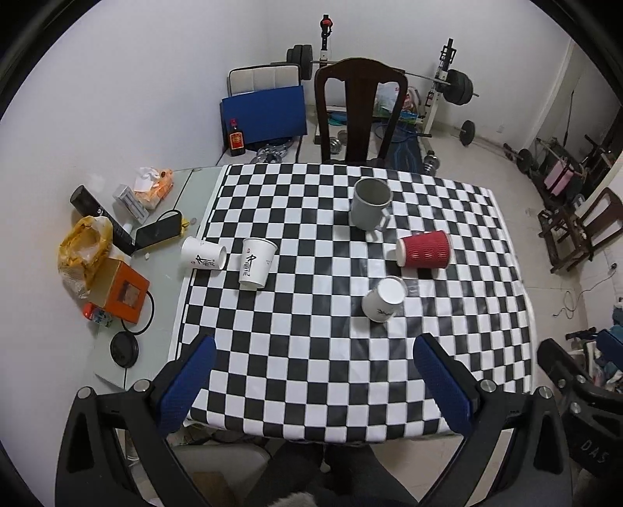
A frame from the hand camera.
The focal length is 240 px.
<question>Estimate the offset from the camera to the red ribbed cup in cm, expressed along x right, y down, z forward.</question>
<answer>(23.3, -3.2, 45.0)</answer>
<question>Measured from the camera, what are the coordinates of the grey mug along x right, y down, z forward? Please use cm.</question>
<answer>(13.6, -15.8, 51.6)</answer>
